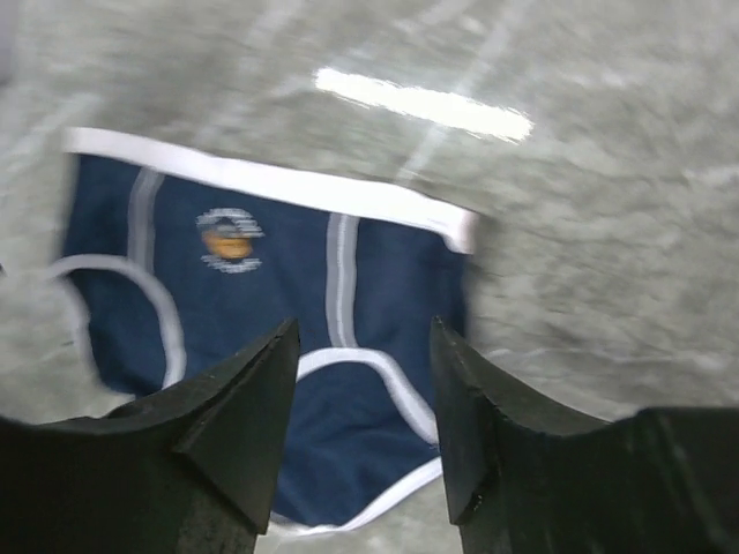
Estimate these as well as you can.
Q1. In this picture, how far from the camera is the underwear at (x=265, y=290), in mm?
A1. 245 mm

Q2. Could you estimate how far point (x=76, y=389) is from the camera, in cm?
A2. 36.2 cm

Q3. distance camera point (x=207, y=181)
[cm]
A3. 25.3 cm

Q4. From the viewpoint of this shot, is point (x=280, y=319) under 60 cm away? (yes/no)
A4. yes

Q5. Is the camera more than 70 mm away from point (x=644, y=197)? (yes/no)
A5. yes

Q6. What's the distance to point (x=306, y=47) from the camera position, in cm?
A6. 21.4 cm

